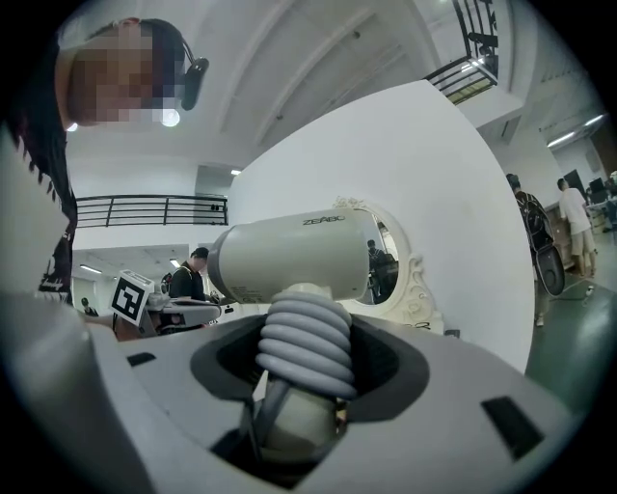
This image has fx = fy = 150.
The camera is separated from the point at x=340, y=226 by 9.8 centimeters.
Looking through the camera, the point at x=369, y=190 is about 72.6 centimeters away.
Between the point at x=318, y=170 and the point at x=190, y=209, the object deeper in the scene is the point at x=190, y=209.
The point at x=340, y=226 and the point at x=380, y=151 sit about 84.1 centimeters from each other.
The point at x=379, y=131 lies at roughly 65.8 centimeters from the camera.
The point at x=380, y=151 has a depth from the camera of 66.8 centimeters.
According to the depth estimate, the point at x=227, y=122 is 329.0 centimeters from the camera.
